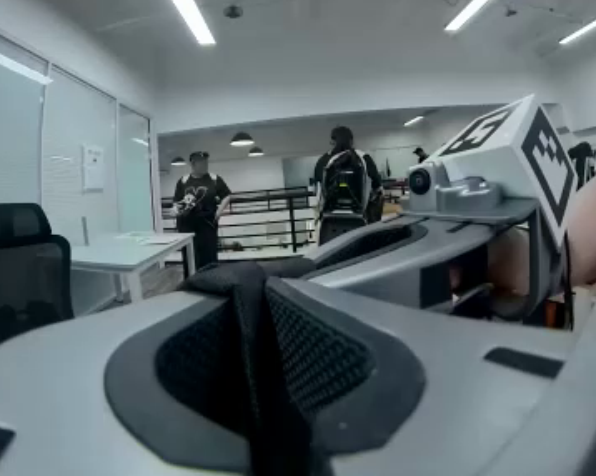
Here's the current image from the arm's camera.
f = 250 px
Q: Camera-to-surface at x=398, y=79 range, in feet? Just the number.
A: 11.0
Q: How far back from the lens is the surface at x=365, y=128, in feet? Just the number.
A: 15.0
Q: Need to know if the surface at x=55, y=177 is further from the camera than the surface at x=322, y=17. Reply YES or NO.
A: NO
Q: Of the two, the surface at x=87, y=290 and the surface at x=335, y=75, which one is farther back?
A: surface at x=335, y=75
